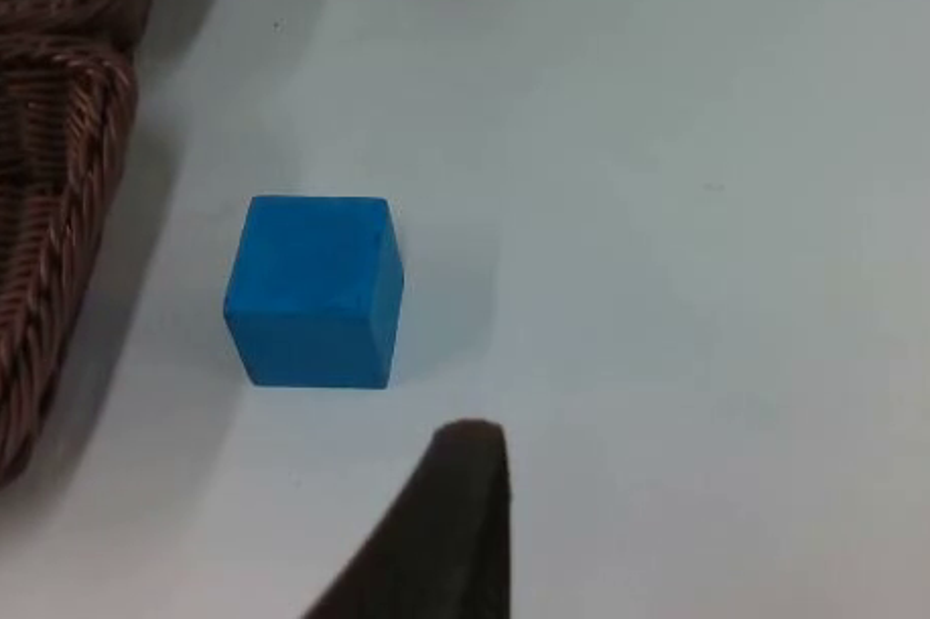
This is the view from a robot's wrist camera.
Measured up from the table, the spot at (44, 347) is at 6 cm.
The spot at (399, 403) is 0 cm above the table.
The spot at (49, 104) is 5 cm above the table.
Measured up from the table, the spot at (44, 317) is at 6 cm.
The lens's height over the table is 38 cm.
